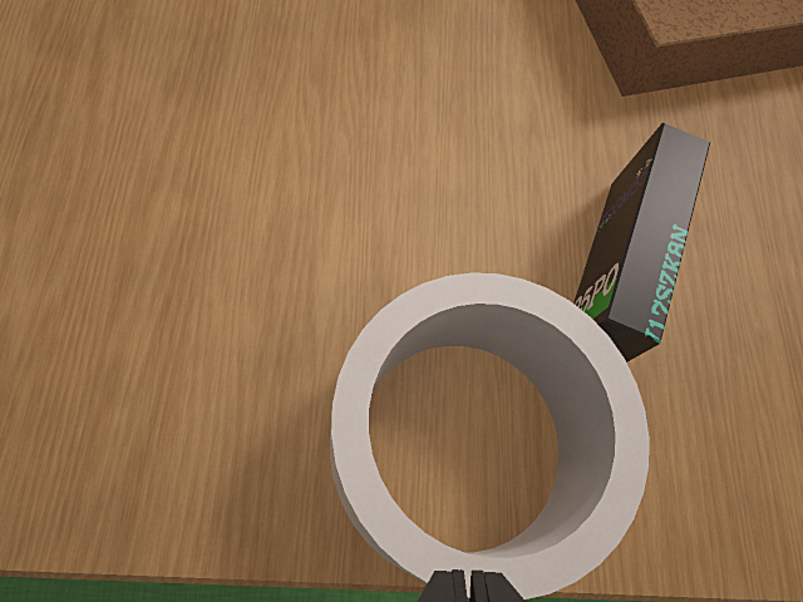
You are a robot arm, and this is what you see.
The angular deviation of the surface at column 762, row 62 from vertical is 0°.
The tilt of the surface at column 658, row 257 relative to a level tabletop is 0°.
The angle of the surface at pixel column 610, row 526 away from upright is 90°.
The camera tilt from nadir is 22°.
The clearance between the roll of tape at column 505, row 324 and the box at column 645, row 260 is 0.5cm.
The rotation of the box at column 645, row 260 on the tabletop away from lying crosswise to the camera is 68°.
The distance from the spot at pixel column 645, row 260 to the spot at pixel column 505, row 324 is 5.4cm.
